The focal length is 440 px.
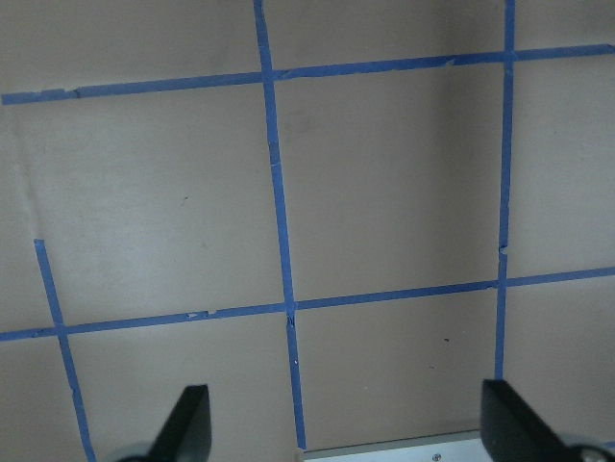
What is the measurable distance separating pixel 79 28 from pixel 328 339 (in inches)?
15.59

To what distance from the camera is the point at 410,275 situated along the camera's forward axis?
0.489 metres

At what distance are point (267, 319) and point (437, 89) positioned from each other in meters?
0.298

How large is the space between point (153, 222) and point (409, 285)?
0.281m

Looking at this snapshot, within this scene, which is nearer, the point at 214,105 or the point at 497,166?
the point at 214,105

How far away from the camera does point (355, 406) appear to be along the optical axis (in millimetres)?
526

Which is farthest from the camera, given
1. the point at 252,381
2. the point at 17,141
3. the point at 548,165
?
the point at 252,381

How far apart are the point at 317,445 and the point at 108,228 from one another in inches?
13.70

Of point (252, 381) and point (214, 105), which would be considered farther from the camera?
point (252, 381)

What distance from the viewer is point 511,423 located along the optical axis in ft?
0.406

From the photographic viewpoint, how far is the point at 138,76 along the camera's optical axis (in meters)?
0.417

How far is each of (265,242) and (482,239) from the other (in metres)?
0.235

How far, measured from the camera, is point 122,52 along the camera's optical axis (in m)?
0.411

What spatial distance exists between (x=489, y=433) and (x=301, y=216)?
0.339 meters

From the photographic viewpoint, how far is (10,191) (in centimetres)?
43.4

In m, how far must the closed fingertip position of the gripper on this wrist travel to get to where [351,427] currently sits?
0.416

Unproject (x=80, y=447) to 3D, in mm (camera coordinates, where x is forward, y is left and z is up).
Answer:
(513, 270, -254)

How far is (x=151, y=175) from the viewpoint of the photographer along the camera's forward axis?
441 mm

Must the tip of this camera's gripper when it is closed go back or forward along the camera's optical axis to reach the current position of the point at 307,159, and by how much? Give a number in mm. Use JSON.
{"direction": "forward", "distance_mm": 289}

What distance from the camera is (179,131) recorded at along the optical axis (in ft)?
1.417

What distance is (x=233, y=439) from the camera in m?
0.525

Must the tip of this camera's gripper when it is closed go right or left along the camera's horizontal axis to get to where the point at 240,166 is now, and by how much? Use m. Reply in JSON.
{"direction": "left", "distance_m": 0.083}

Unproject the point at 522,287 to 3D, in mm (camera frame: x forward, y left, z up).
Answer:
(502, -237, -67)

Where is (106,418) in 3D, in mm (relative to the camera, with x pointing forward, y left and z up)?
(505, 236, -217)

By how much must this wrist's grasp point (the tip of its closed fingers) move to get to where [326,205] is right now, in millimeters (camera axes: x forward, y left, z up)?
(302, -3, 84)

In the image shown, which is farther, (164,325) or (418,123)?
(164,325)

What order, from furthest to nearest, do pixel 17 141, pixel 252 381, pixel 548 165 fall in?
pixel 252 381 > pixel 548 165 > pixel 17 141
